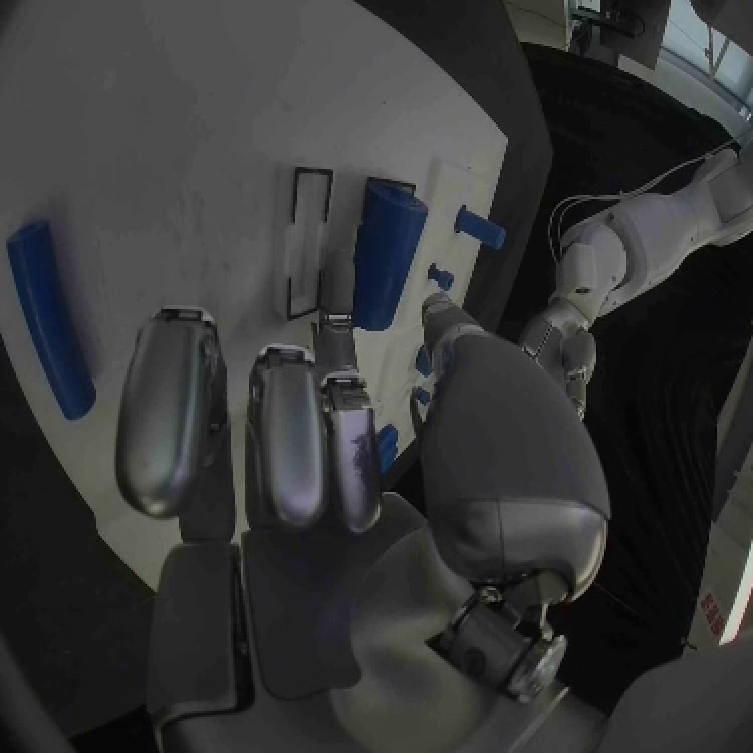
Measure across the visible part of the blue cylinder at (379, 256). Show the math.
True size ≈ 2.7 cm
Edge pixels: (356, 252), (409, 263)
Size in pixels = √((409 - 356)² + (263 - 252)²) = 54 px
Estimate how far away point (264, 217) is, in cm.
10.4
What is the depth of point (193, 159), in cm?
7.3
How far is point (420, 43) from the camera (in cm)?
12.4
